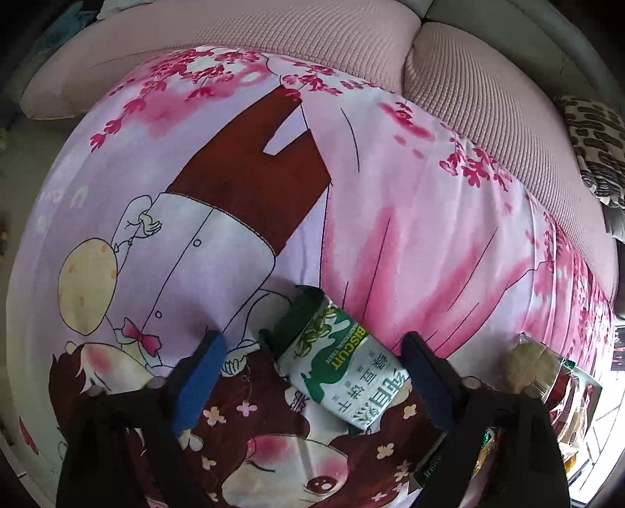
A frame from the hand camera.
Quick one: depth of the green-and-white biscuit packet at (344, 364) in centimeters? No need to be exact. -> Roughly 10 cm.
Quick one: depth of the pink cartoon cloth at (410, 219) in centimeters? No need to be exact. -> Roughly 14 cm.
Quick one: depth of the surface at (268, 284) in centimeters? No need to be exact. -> Roughly 12 cm.
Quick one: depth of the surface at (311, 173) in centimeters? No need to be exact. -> Roughly 13 cm.
